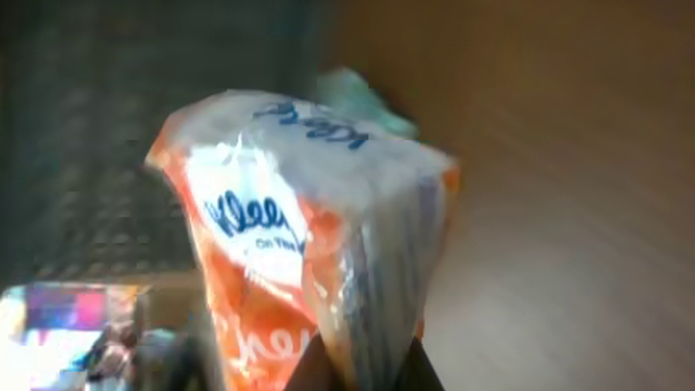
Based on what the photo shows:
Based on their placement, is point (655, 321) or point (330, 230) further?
point (655, 321)

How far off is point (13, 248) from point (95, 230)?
2.64 inches

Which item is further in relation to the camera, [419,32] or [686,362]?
[419,32]

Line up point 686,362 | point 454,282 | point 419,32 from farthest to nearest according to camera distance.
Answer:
point 419,32
point 454,282
point 686,362

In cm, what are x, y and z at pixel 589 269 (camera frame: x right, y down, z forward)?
(8.9, 2.7, 18.9)

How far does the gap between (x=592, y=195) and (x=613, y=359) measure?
58 millimetres

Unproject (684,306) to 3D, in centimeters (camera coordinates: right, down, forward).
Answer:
(10.3, 3.4, 15.7)

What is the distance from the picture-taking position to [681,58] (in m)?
0.160

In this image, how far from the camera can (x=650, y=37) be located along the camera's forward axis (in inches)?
6.68

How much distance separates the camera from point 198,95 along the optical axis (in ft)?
1.631

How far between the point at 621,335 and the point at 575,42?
110 millimetres

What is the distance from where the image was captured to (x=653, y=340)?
166 mm

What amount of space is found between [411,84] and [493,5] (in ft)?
0.251

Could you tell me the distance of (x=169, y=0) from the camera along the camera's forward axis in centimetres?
45.4

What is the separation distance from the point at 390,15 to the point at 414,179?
28.3 cm

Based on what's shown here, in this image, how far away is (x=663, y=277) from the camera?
163mm

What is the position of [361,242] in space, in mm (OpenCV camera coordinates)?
(2, 7, 75)

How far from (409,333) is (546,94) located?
0.537 feet

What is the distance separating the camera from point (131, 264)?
1.743 ft

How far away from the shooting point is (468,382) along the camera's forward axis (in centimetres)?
24.9

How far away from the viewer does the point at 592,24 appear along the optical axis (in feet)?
0.627

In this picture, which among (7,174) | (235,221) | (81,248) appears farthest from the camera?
(81,248)
